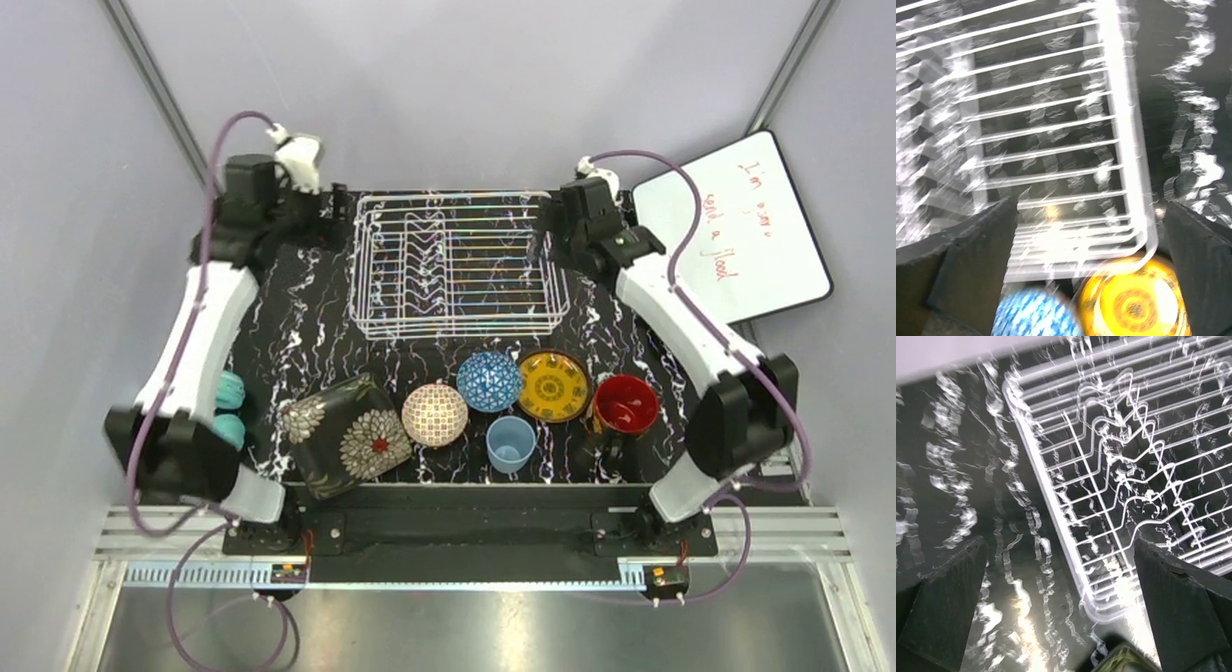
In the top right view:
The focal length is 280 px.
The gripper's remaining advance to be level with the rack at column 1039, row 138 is 0.19 meters.
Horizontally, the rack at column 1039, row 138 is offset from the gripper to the left.
